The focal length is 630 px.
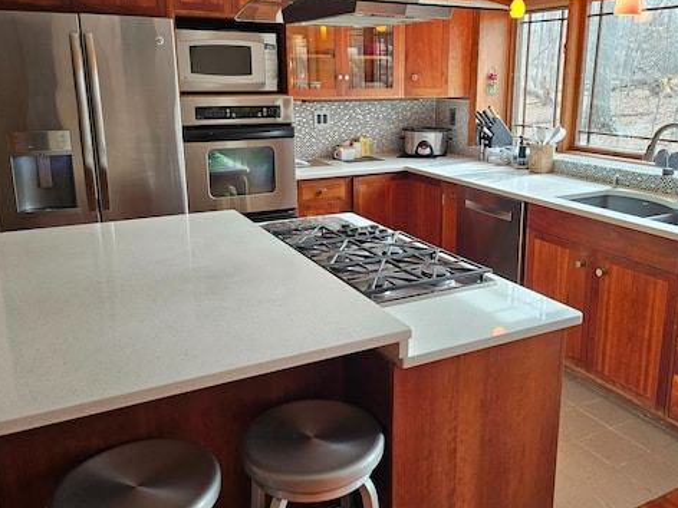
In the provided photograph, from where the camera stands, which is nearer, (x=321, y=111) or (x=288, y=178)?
(x=288, y=178)

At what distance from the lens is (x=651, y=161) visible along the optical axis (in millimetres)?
2996

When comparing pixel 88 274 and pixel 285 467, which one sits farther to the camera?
pixel 88 274

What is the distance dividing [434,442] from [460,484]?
0.17 metres

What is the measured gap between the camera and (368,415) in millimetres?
1614

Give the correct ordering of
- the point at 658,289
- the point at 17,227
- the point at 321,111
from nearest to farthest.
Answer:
the point at 658,289 < the point at 17,227 < the point at 321,111

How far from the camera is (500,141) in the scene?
4.23 m

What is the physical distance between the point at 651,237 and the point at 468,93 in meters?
2.17

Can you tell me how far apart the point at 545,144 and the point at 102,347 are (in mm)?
3100

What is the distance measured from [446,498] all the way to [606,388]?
5.19 ft

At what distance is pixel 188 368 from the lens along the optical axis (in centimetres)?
128

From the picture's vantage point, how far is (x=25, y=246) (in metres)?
2.21

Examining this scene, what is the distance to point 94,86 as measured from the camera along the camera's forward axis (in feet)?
10.4

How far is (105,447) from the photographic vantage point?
62.2 inches

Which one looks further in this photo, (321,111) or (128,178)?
(321,111)

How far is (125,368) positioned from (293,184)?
2.59m

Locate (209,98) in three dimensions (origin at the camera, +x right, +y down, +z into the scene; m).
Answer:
(-0.71, -0.86, 3.51)

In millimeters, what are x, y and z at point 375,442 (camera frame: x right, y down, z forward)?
(89, 448, 1507)

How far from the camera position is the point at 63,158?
3.28 meters

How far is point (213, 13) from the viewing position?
11.4 feet

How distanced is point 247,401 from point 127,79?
7.11ft

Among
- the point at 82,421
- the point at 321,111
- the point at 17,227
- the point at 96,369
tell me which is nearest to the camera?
the point at 96,369

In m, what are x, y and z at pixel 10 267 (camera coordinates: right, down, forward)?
(-0.99, 0.04, 1.98)
